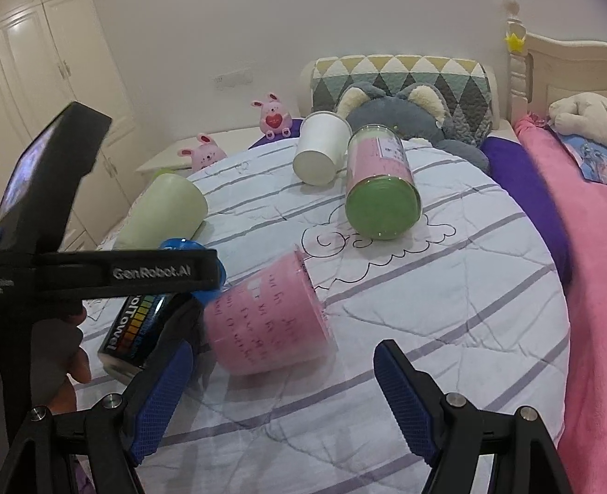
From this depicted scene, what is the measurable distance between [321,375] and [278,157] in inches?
13.50

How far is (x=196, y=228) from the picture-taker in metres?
0.303

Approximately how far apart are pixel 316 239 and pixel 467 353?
16.3 cm

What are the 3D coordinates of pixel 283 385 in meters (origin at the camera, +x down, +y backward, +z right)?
(0.087, -0.164, -0.011)

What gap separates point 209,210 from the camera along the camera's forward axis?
35.0cm

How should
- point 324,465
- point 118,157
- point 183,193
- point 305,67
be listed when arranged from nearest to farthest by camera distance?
point 324,465 < point 183,193 < point 305,67 < point 118,157

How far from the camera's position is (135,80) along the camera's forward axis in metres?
1.434

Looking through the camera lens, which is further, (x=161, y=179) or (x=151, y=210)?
(x=161, y=179)

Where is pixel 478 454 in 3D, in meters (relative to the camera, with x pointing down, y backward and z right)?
(0.050, -0.047, 0.046)

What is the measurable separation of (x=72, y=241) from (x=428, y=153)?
77.46 inches

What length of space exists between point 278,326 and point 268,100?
0.917m

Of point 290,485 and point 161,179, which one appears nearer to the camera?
point 290,485

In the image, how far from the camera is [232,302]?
6.18 inches

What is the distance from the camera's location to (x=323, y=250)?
0.253 meters

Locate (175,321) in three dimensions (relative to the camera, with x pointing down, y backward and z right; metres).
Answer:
(0.046, -0.162, -0.080)

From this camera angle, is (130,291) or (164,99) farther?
(164,99)

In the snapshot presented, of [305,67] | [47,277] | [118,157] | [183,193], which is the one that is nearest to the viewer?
[47,277]

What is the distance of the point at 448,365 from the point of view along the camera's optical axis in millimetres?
150

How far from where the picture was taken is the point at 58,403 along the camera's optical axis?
0.081 meters

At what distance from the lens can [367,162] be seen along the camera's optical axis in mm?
235

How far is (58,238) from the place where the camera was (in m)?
0.082

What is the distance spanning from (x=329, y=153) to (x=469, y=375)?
26.2cm

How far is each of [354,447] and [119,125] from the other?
85.29 inches
